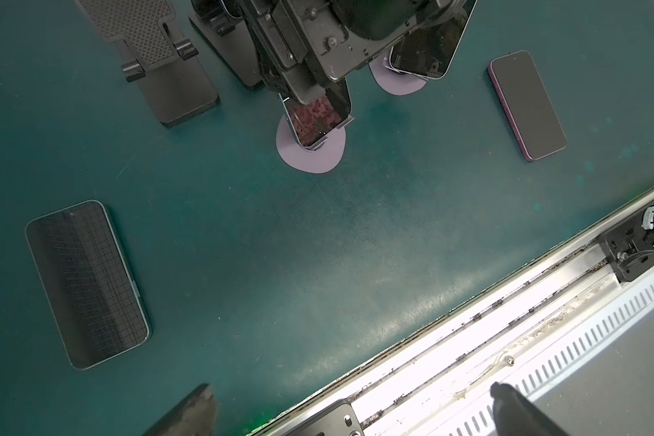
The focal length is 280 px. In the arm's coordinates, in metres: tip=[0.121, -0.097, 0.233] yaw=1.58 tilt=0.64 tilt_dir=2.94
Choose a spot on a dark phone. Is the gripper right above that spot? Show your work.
Dark phone: at (83, 283)
Spot straight below the gripper: (316, 324)
Offset right in the image ≈ -0.231 m
Offset up in the image ≈ 0.041 m
Image right, in the arm's axes = (cos(yaw), sin(yaw)) = (cos(1.58), sin(1.58)) = (-0.009, 1.000)
Image up, in the arm's axes = (-sin(yaw), cos(yaw)) = (-1.000, -0.009)
Move = offset right × image right + offset up × image up = -0.231 × (-0.009, 1.000) + 0.041 × (-1.000, -0.009) = (-0.039, -0.231) m
Target = tip + move = (0.121, -0.097) + (-0.039, -0.231) = (0.082, -0.328) m
Distance to move = √((-0.039)² + (-0.231)²) = 0.234 m
Lined up (within 0.02 m)? 0.234 ≥ 0.02, so no
